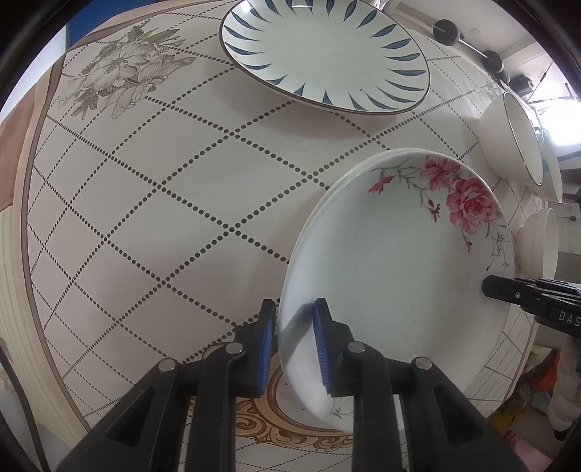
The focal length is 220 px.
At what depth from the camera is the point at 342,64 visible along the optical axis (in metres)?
0.141

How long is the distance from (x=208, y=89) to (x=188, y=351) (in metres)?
0.199

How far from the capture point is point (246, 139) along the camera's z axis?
0.137 metres

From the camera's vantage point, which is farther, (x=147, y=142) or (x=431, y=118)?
(x=431, y=118)

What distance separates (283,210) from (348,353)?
0.325 feet

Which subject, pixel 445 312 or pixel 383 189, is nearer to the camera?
pixel 383 189

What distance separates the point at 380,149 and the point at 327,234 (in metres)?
0.090

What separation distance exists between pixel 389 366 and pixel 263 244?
0.104m

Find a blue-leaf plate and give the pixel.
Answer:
[323, 55]

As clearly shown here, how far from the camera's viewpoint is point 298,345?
0.113m

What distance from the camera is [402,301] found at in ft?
0.482

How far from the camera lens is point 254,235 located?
0.142m

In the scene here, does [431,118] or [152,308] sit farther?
[431,118]

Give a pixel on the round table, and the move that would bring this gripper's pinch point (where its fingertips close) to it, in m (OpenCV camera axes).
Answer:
(163, 203), offset (-0.087, -0.064, 0.002)

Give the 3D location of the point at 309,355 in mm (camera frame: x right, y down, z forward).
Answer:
(10, 62, 117)

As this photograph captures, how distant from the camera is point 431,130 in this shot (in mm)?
156

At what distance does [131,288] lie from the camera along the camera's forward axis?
13.2 centimetres

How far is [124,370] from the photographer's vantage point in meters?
0.133

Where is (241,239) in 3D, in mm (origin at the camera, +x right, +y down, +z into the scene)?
(-33, -5, 141)
